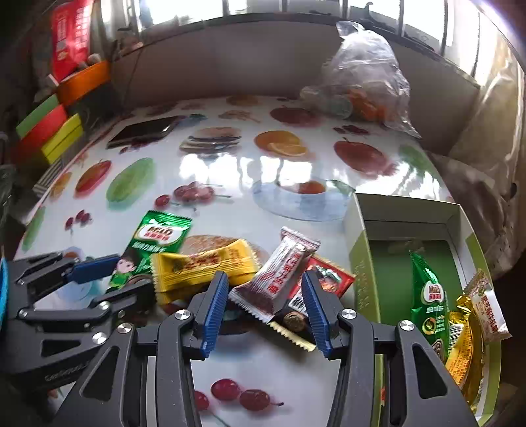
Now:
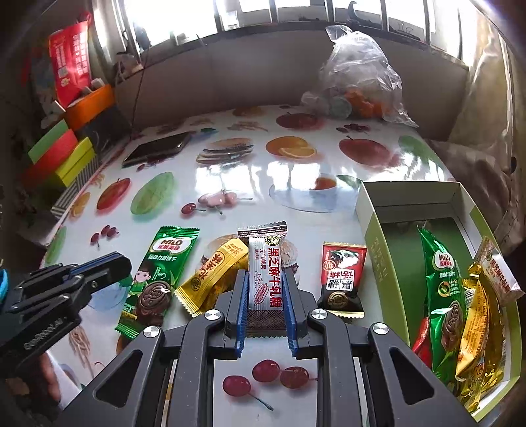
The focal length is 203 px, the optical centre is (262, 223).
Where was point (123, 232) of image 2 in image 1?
[96, 219]
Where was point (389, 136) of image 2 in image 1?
[389, 143]
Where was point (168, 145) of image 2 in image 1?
[154, 128]
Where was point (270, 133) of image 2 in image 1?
[261, 126]
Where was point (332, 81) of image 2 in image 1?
[336, 78]
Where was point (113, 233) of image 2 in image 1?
[87, 220]
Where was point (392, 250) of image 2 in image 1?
[377, 274]
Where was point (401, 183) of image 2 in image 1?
[398, 199]
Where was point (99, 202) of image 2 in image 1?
[79, 183]
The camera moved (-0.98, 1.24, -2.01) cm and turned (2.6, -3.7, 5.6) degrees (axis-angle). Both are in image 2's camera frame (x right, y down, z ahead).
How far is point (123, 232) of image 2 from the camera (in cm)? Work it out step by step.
Same point in image 1: (96, 219)
Lens distortion: too large to triangulate
Depth by eye ≈ 22.8 cm
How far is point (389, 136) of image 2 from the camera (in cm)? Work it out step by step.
Same point in image 1: (389, 143)
Lens distortion: too large to triangulate
Depth by eye ≈ 29.0 cm
